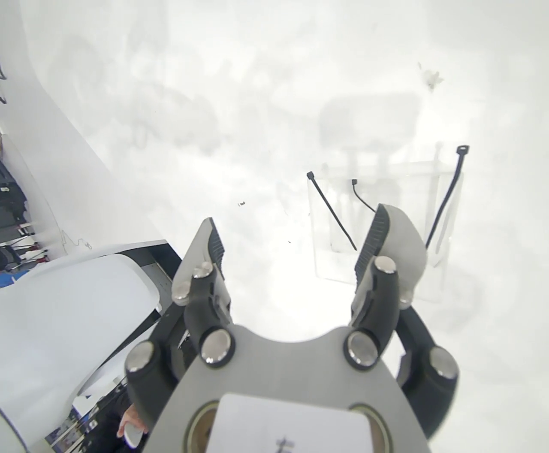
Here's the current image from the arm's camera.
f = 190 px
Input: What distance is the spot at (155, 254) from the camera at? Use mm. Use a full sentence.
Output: The z-distance from the camera to the spot at (155, 254) is 681 millimetres.
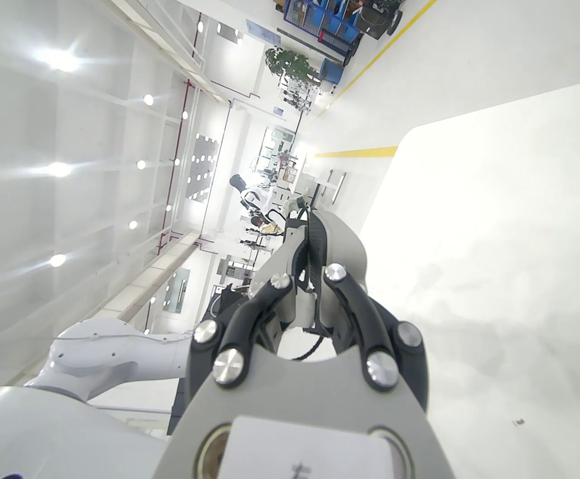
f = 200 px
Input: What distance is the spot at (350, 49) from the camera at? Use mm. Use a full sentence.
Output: The z-distance from the camera to the spot at (350, 49) is 4147 millimetres.
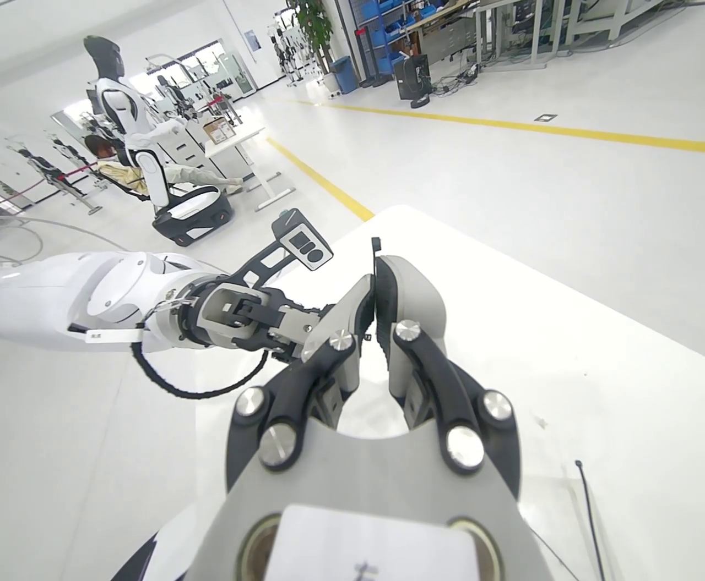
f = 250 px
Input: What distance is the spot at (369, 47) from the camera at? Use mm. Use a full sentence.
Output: The z-distance from the camera to the spot at (369, 47) is 4082 millimetres.
